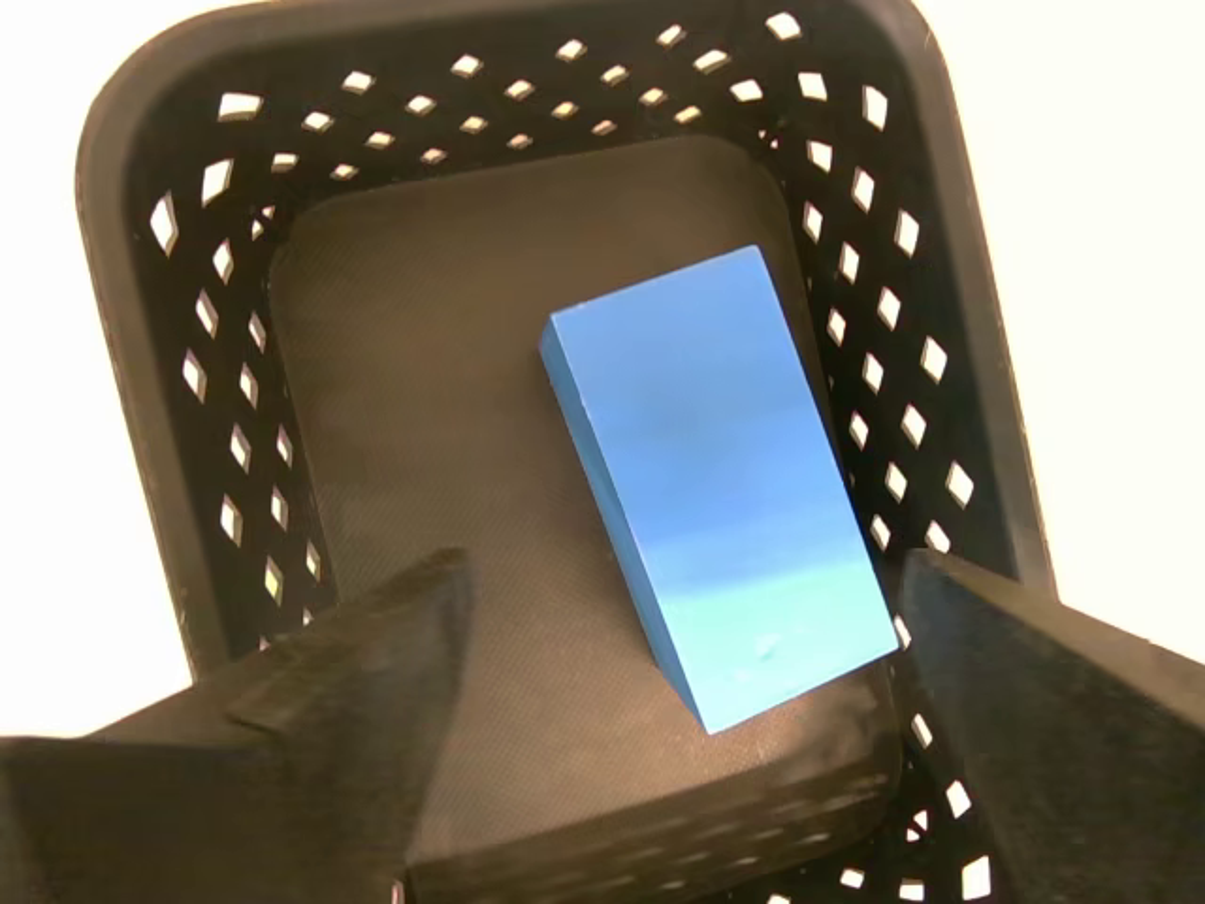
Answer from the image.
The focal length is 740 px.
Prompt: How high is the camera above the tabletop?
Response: The camera is at 16.9 centimeters.

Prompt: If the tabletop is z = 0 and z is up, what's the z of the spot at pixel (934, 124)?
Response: It's 5.7 centimeters up.

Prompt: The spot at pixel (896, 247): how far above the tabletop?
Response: Its height is 4.2 centimeters.

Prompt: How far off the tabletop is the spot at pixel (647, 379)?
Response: It's 4.4 centimeters up.

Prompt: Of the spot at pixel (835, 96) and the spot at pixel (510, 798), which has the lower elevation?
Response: The spot at pixel (510, 798) is lower.

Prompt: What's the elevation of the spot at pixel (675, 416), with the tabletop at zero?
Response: Its height is 4.4 centimeters.

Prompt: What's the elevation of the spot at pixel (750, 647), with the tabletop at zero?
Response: Its height is 4.3 centimeters.

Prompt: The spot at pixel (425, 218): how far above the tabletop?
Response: Its height is 0.0 centimeters.

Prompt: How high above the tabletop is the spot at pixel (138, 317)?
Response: It's 5.4 centimeters up.

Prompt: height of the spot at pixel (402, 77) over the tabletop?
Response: It's 4.1 centimeters up.

